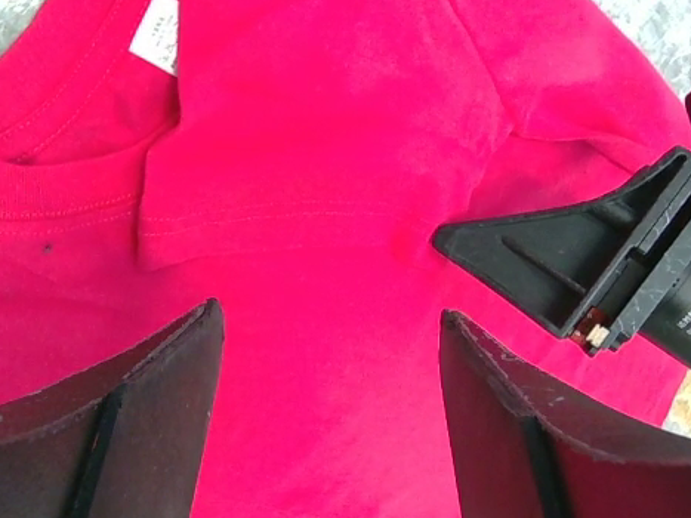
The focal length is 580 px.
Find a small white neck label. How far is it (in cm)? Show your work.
Position in the image: (156, 36)
Endpoints: (151, 62), (178, 8)
Apparent size = √((178 - 151)² + (62 - 8)²) = 60 px
Real size ≈ 2.2 cm
Distance from the camera = focal length × real size / apparent size = 580 × 2.2 / 60 = 21.3 cm
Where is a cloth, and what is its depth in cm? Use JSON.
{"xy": [395, 70], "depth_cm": 27.4}
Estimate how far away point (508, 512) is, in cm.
8.3
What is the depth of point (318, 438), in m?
0.32
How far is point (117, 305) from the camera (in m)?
0.23
